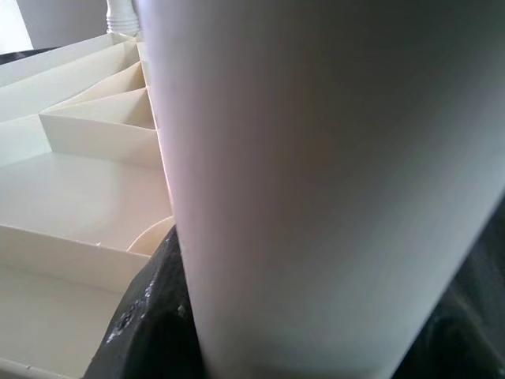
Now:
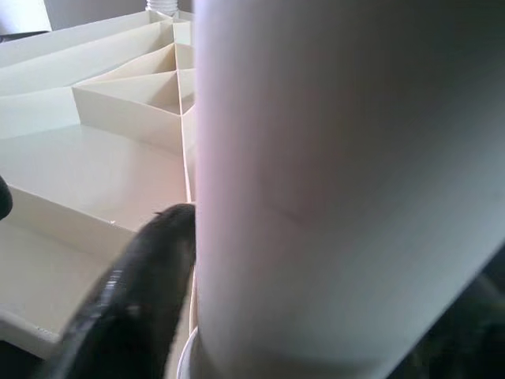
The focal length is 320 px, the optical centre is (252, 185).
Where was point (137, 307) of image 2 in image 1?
on the gripper
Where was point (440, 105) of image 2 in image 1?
out of view
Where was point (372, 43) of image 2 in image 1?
out of view
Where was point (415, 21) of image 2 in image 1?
out of view
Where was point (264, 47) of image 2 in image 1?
out of view
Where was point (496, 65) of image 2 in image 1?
out of view
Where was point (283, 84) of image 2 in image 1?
out of view
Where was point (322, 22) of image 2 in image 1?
out of view
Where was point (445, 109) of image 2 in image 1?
out of view
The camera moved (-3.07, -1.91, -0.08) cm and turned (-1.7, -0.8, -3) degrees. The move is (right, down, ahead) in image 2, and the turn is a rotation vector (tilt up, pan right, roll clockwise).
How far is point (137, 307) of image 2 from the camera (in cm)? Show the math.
Same point in image 1: it moves with the camera, so can't triangulate
Depth ≈ 5.9 cm
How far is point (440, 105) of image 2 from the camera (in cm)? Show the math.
Same point in image 1: out of view, so can't triangulate
Depth ≈ 4.5 cm
